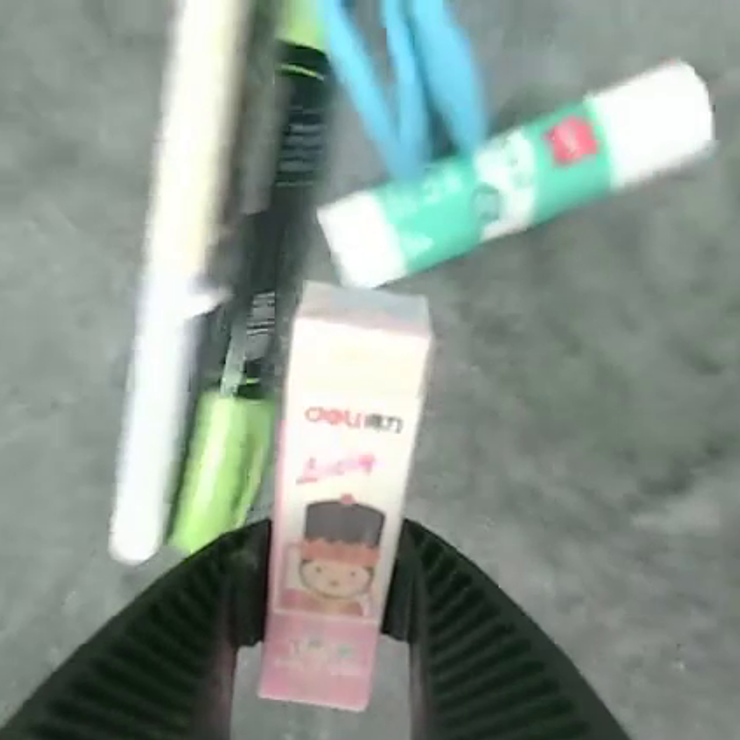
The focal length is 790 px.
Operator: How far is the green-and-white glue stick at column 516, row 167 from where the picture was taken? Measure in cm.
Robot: ~15.8 cm
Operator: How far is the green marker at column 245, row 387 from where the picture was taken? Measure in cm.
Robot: ~17.7 cm
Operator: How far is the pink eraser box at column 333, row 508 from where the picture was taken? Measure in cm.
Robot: ~11.8 cm
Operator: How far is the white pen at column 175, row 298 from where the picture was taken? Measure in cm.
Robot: ~16.8 cm
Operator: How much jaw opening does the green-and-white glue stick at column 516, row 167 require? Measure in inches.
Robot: ~0.8 in
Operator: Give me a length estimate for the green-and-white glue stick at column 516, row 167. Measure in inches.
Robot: ~3.2 in
